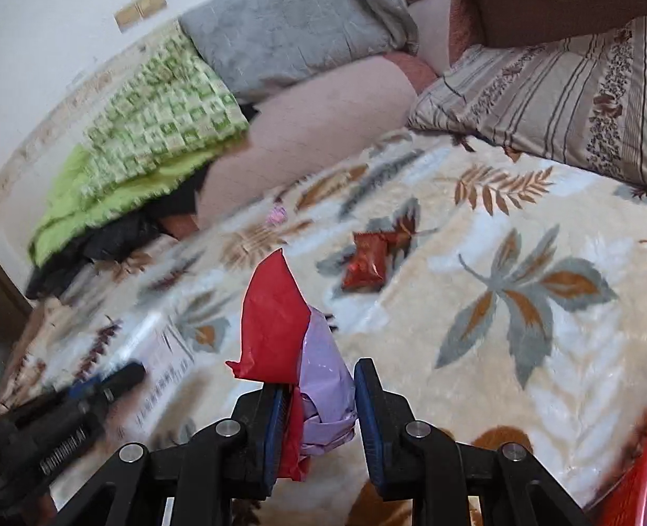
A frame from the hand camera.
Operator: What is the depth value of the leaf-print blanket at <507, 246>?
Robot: 27.2 centimetres.
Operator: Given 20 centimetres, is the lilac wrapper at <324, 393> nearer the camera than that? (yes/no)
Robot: Yes.
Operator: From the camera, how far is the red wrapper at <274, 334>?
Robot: 10.2 centimetres.
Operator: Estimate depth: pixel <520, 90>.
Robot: 43.6 centimetres.
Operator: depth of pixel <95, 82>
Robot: 72.9 centimetres.
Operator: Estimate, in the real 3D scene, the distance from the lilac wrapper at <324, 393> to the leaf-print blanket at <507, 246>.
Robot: 25.3 centimetres.
